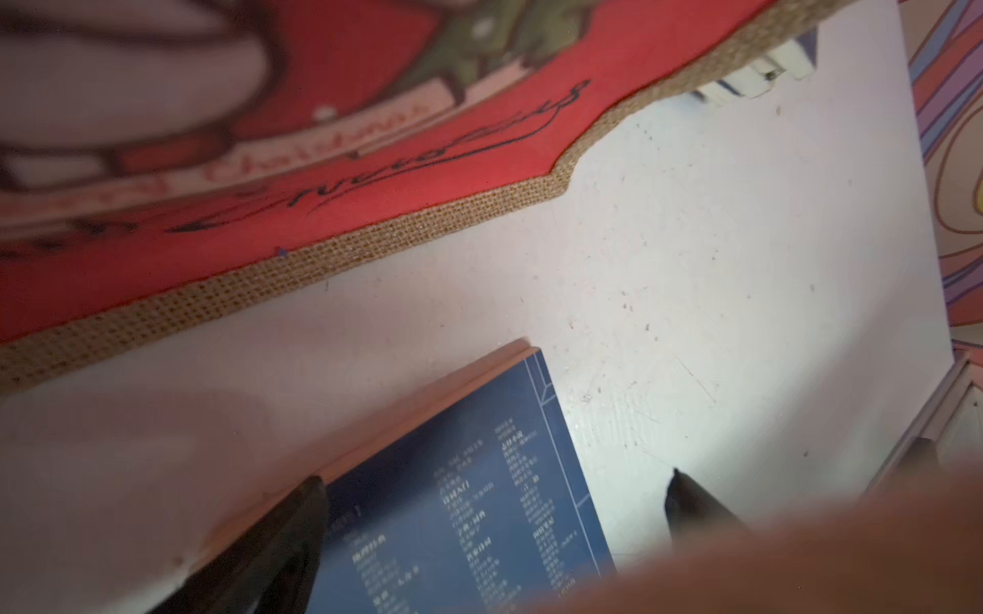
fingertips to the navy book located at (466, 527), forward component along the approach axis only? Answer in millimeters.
It's 23 millimeters.
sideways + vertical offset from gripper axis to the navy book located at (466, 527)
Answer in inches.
Go 0.4 inches to the left and 2.0 inches down.
